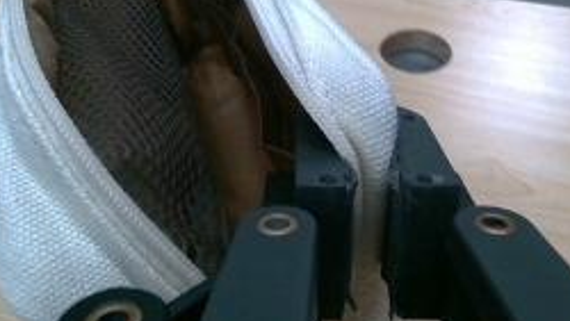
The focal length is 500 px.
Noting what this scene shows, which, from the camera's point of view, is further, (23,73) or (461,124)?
(461,124)

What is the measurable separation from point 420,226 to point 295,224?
21 mm

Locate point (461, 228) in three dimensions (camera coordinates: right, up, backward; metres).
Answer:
(0.025, -0.010, -0.071)

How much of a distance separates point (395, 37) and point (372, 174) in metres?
0.29

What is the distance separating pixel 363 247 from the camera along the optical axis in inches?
3.57

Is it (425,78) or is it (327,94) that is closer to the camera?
(327,94)

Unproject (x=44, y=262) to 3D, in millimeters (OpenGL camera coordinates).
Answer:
(-41, -17, -89)

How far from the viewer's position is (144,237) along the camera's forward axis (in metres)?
0.09

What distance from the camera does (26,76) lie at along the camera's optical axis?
0.09 m

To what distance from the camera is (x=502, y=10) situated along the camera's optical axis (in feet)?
1.18

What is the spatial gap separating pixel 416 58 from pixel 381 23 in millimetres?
40

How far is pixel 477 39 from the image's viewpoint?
33.7 centimetres

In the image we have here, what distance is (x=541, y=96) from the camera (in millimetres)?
296

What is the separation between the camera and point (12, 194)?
8.9cm

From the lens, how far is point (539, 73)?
310 mm

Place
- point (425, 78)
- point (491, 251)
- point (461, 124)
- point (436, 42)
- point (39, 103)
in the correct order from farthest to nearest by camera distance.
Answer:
point (436, 42) > point (425, 78) > point (461, 124) > point (39, 103) > point (491, 251)

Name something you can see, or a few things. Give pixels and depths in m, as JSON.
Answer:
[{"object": "pouch", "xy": [60, 126], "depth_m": 0.085}]

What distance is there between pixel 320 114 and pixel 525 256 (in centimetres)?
4.0
